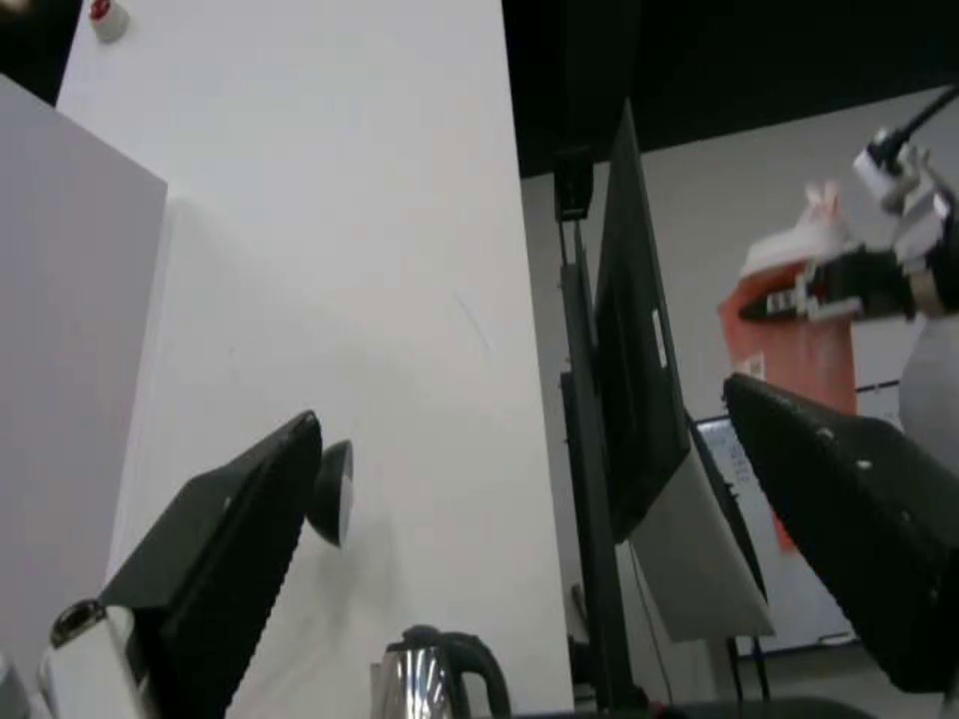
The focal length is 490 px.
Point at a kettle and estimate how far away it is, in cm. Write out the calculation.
Location: (418, 677)
Edges: (374, 672), (501, 672)
Span in pixels = 501 - 374 = 127 px
Actual span ≈ 19.1 cm
Depth = focal length · actual span / span in pixels = 490 · 19.1 / 127 = 73.7 cm
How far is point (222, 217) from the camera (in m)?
1.091
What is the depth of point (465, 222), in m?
1.008
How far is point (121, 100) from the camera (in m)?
1.219
